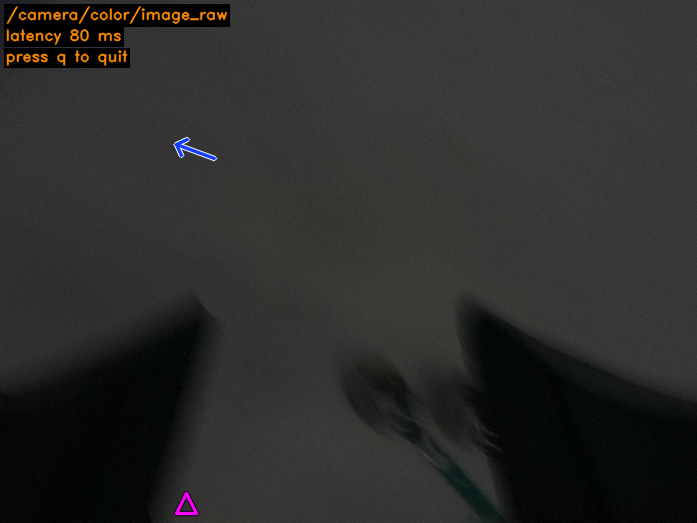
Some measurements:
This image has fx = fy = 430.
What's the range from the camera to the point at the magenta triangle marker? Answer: 11.4 inches
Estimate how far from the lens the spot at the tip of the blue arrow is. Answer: 11.8 inches
